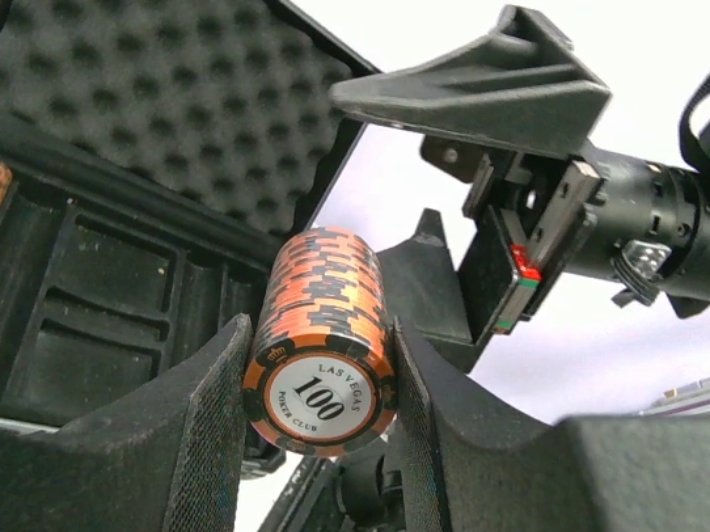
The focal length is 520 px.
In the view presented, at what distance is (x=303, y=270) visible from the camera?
0.501ft

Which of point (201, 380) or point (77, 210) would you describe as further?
point (77, 210)

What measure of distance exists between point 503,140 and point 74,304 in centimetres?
37.8

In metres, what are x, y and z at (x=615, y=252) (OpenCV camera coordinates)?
(0.108, -0.006, 0.214)

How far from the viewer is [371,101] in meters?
0.148

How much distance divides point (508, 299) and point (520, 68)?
89 mm

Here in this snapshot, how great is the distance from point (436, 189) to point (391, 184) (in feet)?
0.196

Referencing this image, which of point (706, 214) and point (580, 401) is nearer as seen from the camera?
point (706, 214)

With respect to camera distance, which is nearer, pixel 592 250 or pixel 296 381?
pixel 296 381

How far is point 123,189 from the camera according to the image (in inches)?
17.30

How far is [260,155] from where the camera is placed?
0.509 m

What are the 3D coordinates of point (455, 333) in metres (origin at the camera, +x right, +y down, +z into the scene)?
(0.042, 0.028, 0.218)

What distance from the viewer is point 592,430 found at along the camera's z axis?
35mm

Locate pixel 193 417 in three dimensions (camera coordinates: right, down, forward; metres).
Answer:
(-0.024, 0.022, 0.075)

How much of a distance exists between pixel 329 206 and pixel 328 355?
58.9 centimetres

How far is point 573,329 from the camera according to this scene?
668 mm

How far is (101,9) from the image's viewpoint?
15.87 inches

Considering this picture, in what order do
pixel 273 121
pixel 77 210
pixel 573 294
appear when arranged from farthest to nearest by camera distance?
pixel 573 294, pixel 273 121, pixel 77 210

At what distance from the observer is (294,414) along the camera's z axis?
0.082 m

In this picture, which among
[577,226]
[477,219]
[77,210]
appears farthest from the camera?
[77,210]

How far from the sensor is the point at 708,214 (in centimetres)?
21.0

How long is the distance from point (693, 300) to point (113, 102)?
0.435 metres

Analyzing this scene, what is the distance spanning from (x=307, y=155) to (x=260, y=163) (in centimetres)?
5.0
